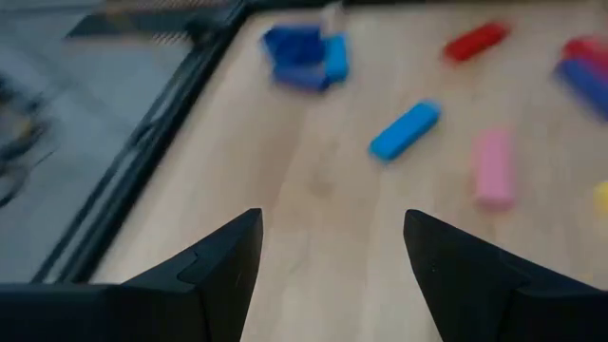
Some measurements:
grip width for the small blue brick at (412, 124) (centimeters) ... 3
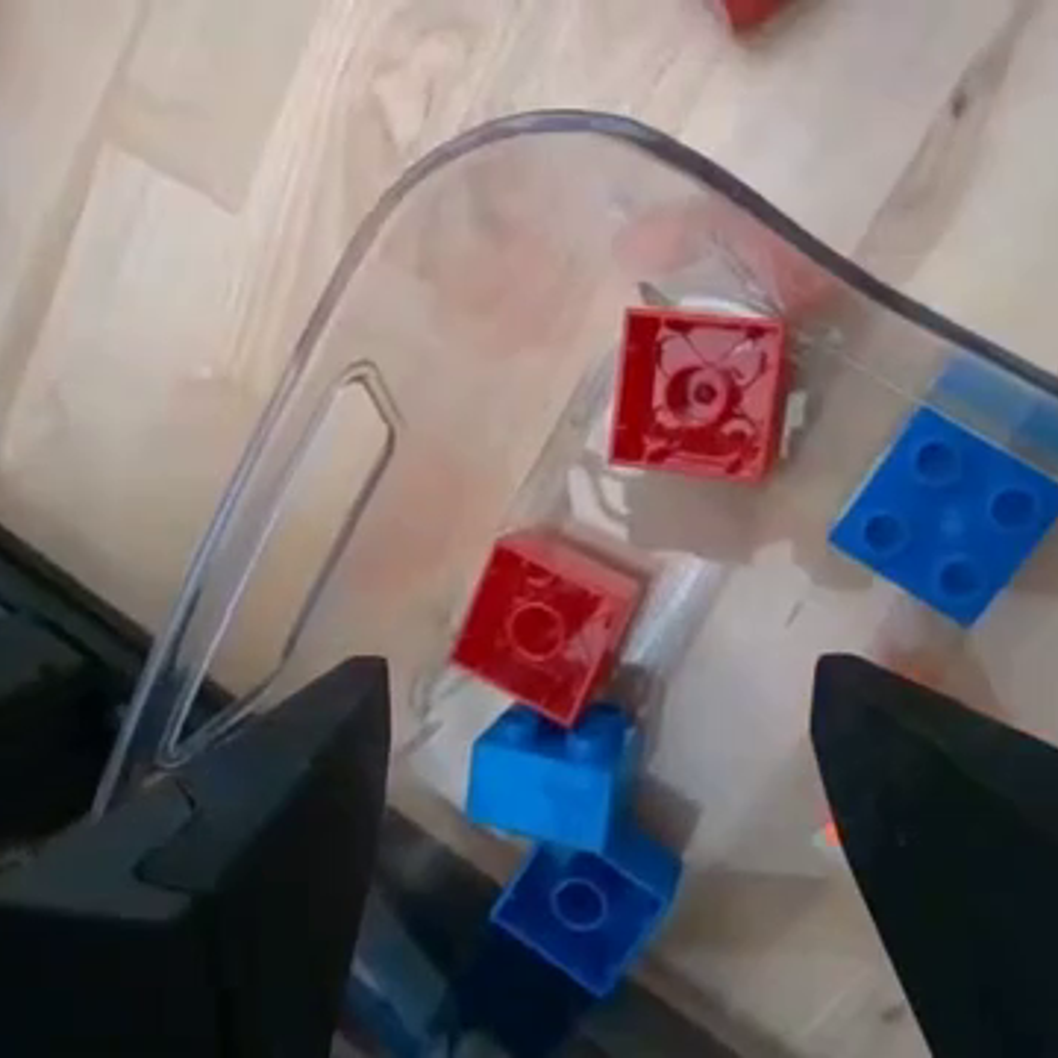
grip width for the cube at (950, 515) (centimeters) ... 3
